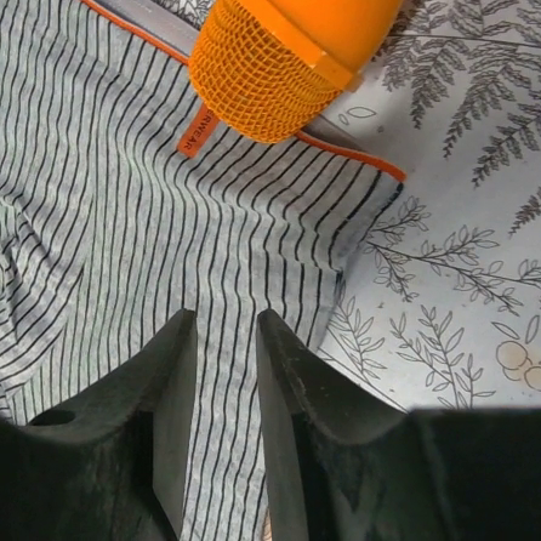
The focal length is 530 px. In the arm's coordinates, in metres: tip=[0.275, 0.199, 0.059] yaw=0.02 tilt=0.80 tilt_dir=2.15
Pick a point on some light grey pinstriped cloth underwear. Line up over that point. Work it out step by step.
Light grey pinstriped cloth underwear: at (35, 226)
Where the gripper would land: (299, 276)
Error right in the image ≈ -0.139 m
Error up in the image ≈ 0.010 m
Image right, in the arm's axes = (cos(yaw), sin(yaw)) = (cos(0.02), sin(0.02)) = (1.000, 0.020)
Image up, in the arm's axes = (-sin(yaw), cos(yaw)) = (-0.020, 1.000)
Move = error right * image right + error up * image up = -0.139 * (1.000, 0.020) + 0.010 * (-0.020, 1.000) = (-0.139, 0.007) m
Goal = tip + move = (0.275, 0.199) + (-0.139, 0.007) = (0.136, 0.206) m
Distance to move = sqrt((-0.139)^2 + 0.007^2) = 0.139 m
Lined up before the move (within 0.02 m)? 0.139 >= 0.02, so no
